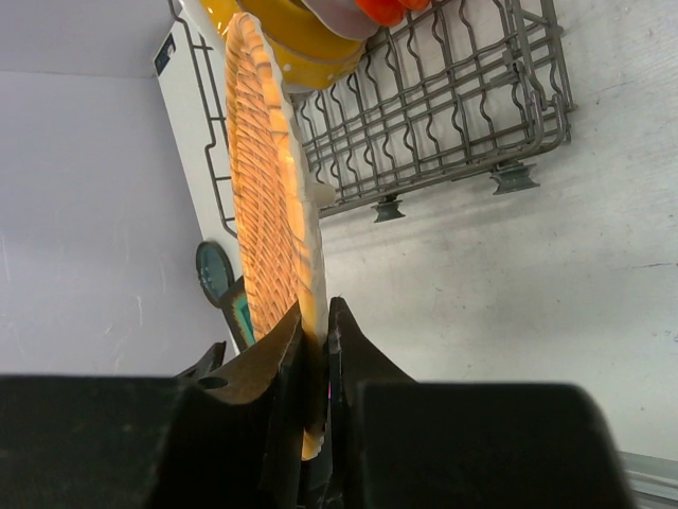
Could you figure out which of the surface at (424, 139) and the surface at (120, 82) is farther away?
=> The surface at (120, 82).
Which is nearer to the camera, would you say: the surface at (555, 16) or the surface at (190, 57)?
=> The surface at (555, 16).
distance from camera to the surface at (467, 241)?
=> 41.4 centimetres.
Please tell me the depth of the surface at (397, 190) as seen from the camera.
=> 34.6 centimetres.
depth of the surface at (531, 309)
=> 38.0 centimetres.
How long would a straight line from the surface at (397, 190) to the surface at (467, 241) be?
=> 11.2 centimetres.
